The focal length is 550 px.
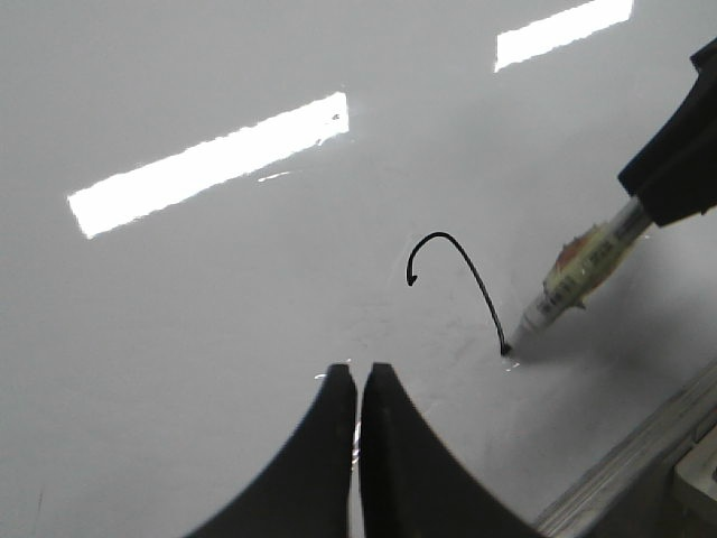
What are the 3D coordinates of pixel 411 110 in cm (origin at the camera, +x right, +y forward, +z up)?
(3.3, 34.8, 8.6)

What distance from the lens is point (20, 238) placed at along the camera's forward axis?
250mm

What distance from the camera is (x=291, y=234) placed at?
29.1 cm

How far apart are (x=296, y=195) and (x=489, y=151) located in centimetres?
13.4

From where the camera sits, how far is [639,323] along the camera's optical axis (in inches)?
13.66

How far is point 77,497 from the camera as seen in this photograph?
21.9 centimetres

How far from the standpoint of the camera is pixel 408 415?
0.295ft

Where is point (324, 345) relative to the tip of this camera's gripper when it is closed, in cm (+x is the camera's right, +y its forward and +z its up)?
(-1.7, 15.7, -1.6)

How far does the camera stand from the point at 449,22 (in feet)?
1.26

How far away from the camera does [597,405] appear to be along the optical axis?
0.31 m

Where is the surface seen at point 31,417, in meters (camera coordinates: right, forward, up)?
(-0.132, 0.225, -0.069)

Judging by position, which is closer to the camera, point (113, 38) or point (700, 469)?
point (113, 38)

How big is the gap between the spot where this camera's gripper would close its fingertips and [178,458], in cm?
15.1

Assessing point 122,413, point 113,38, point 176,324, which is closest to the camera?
point 122,413

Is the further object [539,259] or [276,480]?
[539,259]

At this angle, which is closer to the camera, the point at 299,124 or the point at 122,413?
the point at 122,413

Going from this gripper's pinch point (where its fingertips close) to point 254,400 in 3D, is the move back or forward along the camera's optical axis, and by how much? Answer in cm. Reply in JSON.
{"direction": "forward", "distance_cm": 13.6}

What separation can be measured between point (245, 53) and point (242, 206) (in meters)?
0.10

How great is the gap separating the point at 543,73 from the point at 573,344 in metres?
0.20

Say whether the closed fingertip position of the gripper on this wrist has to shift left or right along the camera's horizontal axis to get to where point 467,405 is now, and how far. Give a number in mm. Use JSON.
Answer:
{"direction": "right", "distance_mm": 57}

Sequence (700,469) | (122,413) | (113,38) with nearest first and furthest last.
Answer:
(122,413)
(113,38)
(700,469)

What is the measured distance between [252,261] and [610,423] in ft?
0.71

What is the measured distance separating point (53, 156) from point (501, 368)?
0.25 meters

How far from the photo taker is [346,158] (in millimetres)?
320

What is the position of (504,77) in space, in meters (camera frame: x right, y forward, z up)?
(0.101, 0.384, 0.117)

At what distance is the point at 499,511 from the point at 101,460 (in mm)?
207

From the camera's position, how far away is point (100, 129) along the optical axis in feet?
0.92
